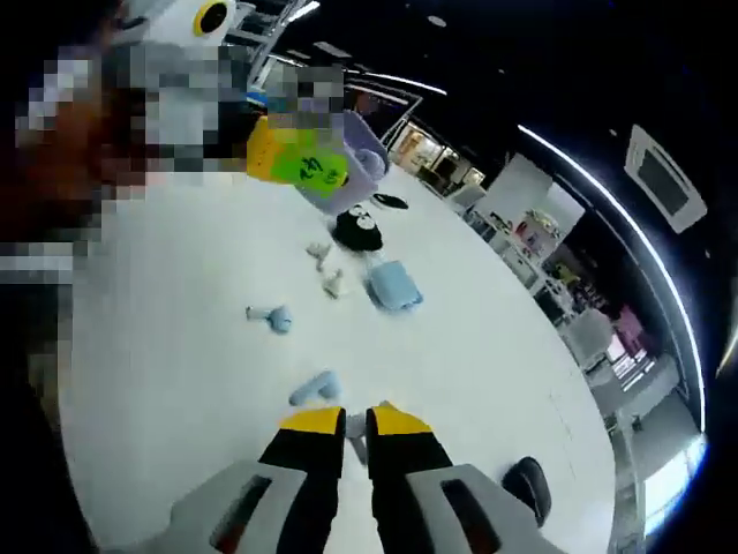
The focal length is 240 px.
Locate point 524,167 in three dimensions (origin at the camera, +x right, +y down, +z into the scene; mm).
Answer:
(3548, -2692, 3854)

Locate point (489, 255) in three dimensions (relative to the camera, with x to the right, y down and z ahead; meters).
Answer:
(0.472, -0.134, 0.790)

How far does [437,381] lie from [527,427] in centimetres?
17.8

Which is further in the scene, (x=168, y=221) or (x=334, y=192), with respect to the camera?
(x=168, y=221)

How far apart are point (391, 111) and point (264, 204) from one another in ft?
1.354

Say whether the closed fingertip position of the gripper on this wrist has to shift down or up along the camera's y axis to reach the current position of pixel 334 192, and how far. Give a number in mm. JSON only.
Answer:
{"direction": "up", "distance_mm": 104}

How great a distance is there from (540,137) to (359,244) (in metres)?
4.314

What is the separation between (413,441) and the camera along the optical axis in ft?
0.246

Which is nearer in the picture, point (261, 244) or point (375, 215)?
point (261, 244)

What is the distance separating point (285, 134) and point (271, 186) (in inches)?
10.23

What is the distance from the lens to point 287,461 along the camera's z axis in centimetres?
6.1

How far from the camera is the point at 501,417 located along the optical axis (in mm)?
214

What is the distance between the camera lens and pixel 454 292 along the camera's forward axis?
1.194ft

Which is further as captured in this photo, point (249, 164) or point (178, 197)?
point (178, 197)

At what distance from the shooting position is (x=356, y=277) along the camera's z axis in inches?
9.92

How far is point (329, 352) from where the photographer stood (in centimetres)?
17.0

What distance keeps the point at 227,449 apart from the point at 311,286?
146mm

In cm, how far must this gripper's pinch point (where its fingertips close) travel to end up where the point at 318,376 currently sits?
4.1

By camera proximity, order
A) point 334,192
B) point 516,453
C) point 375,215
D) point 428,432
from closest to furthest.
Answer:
point 428,432, point 334,192, point 516,453, point 375,215

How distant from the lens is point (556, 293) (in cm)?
237.1

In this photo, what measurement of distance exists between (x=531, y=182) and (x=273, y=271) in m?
5.635

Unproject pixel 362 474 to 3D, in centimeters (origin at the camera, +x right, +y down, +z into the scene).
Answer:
(0.2, 10.9, 11.5)

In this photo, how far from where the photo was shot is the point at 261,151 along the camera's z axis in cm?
7.9

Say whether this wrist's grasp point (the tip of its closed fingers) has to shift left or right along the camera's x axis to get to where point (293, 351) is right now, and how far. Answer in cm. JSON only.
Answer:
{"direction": "left", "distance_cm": 5.6}

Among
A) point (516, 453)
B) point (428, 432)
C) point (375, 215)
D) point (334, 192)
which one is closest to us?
point (428, 432)

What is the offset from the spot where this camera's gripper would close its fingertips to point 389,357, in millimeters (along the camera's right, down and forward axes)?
(13, -1, 69)

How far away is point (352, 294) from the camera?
0.750 feet
